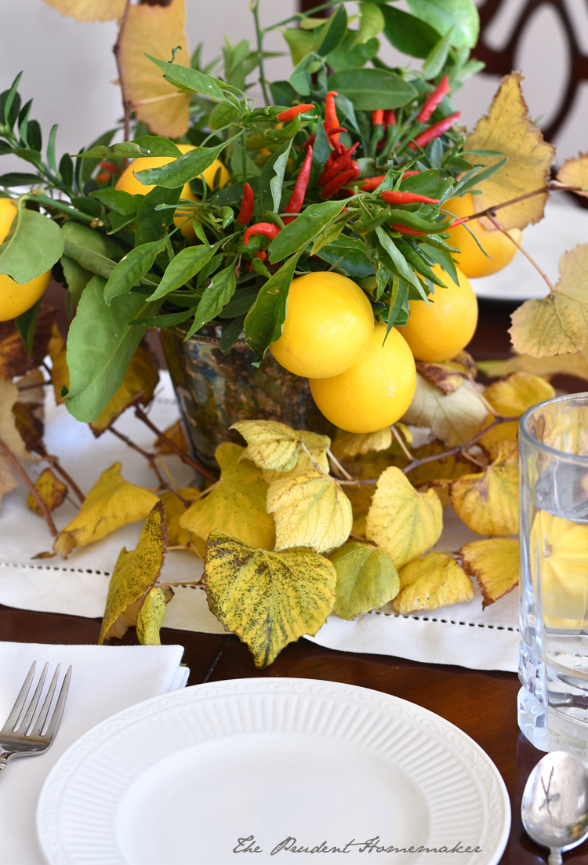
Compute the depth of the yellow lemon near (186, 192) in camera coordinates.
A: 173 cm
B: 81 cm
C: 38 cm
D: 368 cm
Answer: B
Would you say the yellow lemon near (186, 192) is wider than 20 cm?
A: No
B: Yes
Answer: A
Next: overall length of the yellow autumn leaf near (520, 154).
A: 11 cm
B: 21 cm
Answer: A
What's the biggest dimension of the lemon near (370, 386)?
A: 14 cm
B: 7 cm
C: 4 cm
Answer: B
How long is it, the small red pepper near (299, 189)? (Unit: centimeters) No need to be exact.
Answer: 5 cm.
